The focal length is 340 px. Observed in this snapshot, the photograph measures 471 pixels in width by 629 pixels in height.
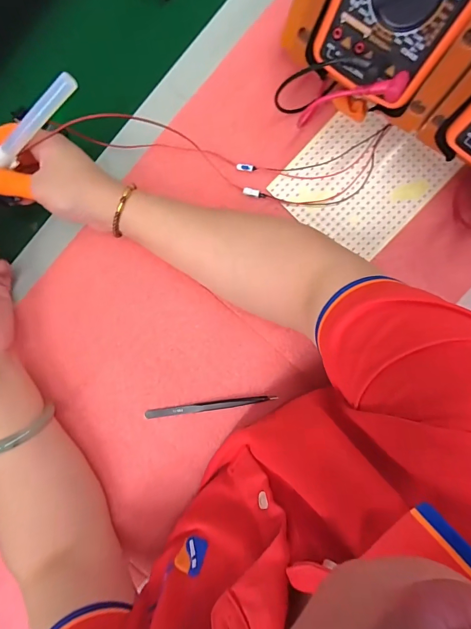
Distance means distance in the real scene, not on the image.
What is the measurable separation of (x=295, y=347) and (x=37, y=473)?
0.891ft

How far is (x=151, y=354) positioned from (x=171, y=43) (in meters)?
0.383

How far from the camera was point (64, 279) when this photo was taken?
341mm

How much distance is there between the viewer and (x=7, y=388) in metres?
0.306

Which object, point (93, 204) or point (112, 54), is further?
point (112, 54)

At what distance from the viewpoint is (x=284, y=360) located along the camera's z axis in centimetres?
34.6

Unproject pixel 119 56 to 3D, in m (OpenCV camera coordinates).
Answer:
(-0.140, -0.311, 0.407)

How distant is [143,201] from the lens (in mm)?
284

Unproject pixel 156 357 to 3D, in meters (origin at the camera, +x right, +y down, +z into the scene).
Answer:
(-0.081, 0.044, 0.346)

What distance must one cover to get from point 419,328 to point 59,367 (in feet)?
1.083

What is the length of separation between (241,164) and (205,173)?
0.122 feet

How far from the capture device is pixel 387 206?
1.102ft

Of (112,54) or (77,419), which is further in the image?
(112,54)

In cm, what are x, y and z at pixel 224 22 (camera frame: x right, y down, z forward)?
(-1.1, -28.9, 33.5)

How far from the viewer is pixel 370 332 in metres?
0.220

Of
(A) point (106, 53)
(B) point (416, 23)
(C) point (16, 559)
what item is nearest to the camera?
(B) point (416, 23)

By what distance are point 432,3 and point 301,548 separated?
0.345 m

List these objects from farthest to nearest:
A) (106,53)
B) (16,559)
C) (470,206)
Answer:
(106,53), (470,206), (16,559)

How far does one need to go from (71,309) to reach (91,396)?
0.093m

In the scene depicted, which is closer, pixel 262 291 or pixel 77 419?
pixel 262 291

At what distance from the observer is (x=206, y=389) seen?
0.348 metres

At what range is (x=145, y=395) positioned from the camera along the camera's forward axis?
1.145 feet

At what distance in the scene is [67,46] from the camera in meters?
0.381
